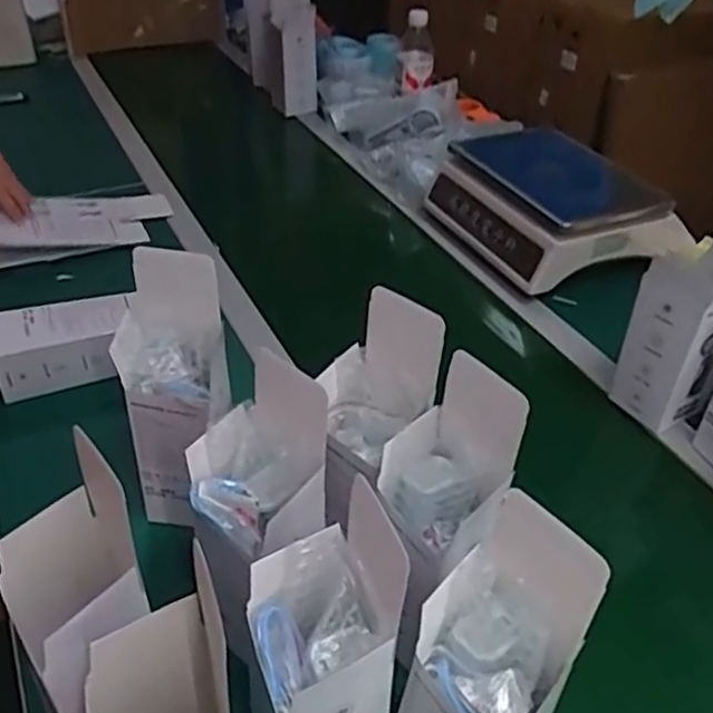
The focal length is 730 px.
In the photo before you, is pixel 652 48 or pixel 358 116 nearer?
pixel 358 116

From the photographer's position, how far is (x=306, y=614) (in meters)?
0.425

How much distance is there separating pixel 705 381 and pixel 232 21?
1348 mm

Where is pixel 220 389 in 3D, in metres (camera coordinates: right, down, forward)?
(-0.109, 0.027, 0.577)

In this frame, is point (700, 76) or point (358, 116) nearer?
point (358, 116)

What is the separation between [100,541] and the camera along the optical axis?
467 mm

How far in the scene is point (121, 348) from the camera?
57.7 centimetres

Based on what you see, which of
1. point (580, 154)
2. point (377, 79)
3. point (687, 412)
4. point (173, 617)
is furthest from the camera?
point (377, 79)

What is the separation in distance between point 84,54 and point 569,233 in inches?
46.00

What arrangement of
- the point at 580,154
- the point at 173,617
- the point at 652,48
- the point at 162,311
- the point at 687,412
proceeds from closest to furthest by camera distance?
1. the point at 173,617
2. the point at 162,311
3. the point at 687,412
4. the point at 580,154
5. the point at 652,48

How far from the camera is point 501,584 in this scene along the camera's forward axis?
0.413 metres

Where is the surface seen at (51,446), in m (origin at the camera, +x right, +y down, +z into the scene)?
(-0.319, 0.095, 0.752)

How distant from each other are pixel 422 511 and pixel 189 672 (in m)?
0.185

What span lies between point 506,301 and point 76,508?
0.694 meters

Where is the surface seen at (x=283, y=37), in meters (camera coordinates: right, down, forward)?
(-0.128, -0.563, 1.295)

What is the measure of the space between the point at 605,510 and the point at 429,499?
46.6 centimetres

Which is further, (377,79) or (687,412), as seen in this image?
(377,79)

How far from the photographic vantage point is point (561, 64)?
1.827 meters

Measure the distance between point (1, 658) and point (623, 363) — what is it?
1.921 m

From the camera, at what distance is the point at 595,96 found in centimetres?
180.9

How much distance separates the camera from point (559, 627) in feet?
1.277

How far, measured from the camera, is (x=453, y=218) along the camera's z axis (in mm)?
1069

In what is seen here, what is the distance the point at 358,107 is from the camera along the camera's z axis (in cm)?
129.8
